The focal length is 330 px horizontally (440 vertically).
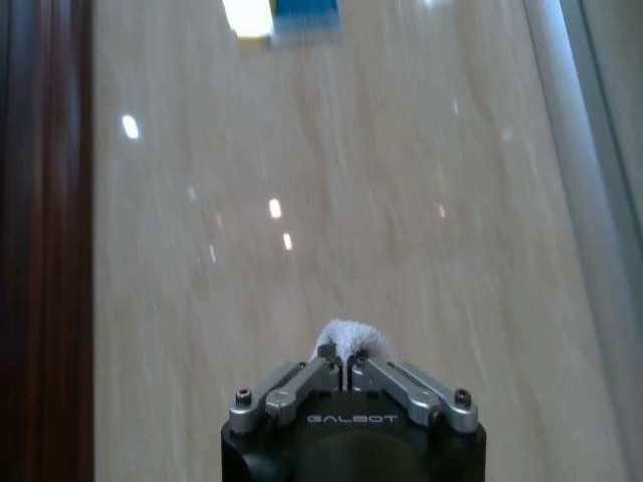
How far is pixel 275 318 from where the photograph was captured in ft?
0.998

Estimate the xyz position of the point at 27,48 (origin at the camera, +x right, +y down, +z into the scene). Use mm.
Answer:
(-301, -149, 324)

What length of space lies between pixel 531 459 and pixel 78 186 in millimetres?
462

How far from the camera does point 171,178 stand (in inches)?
12.78

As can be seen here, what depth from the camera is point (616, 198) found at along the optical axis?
0.299 metres

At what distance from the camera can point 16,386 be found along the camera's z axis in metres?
0.278

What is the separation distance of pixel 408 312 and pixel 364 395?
6.99 inches

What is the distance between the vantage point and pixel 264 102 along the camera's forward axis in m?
0.340

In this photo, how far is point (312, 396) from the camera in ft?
0.459

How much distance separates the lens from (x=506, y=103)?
34.6 centimetres

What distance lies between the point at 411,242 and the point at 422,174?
5.5 centimetres

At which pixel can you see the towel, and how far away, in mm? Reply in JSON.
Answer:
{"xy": [349, 335], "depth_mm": 184}

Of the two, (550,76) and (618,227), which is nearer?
(618,227)

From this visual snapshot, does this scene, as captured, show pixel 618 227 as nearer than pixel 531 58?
Yes

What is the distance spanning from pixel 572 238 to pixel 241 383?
0.339 meters

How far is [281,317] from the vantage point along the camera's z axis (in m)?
0.304

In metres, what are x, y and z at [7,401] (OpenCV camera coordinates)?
(-0.274, 0.100, 0.276)
